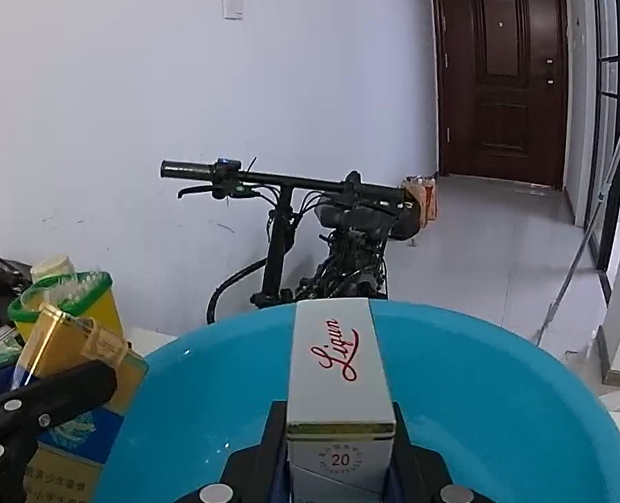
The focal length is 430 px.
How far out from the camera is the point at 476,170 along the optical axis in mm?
3780

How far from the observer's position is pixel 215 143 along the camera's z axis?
119.7 centimetres

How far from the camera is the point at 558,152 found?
3333 millimetres

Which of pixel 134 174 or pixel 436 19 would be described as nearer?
pixel 134 174

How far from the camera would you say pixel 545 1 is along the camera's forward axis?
9.276 ft

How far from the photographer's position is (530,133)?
11.138 ft

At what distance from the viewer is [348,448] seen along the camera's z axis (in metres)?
0.08

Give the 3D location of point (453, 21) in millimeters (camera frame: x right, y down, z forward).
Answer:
(1262, -2144, 3309)

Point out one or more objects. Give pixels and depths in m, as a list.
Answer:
- blue basin (538, 396): 0.245 m
- gold pack (68, 341): 0.144 m

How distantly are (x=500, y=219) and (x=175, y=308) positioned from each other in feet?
8.39

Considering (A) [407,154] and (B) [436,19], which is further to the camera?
(B) [436,19]

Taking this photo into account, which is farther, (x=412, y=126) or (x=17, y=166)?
(x=412, y=126)

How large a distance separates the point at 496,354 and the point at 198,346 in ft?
0.76

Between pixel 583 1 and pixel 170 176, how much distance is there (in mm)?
2986

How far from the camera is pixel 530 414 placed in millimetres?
245

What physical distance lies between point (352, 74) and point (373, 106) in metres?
0.34

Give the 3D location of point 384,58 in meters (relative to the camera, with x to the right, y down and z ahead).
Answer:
(0.435, -1.181, 2.359)

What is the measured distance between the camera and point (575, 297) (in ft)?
6.06
